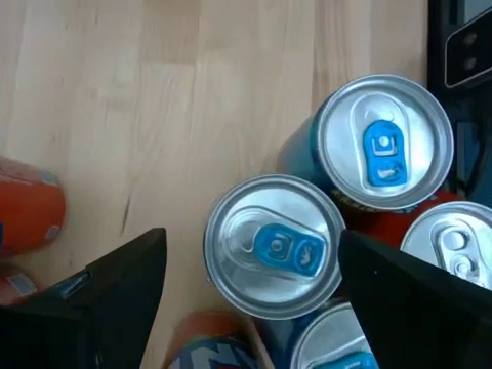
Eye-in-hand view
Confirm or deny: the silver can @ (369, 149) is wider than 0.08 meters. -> Nope
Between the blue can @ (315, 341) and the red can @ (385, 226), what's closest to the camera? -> It looks like the blue can is nearer.
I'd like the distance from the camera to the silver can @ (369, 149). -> I'd estimate 12.3 centimeters.
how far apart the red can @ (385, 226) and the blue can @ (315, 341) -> Around 5.9 centimeters.
